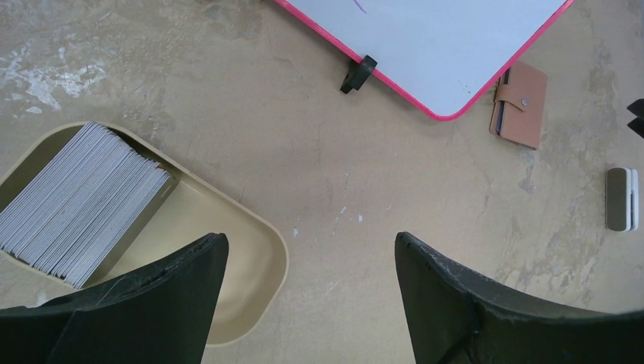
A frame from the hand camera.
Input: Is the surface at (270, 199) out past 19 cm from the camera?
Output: yes
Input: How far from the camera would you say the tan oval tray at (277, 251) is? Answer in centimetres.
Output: Maybe 28.6 cm.
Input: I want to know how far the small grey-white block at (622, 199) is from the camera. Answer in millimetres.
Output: Approximately 511 mm.
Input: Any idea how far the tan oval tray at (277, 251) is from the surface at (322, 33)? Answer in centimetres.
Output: Roughly 19.7 cm in a straight line.
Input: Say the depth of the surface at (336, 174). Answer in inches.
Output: Somewhere near 12.9 in.
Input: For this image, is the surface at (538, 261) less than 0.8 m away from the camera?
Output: yes
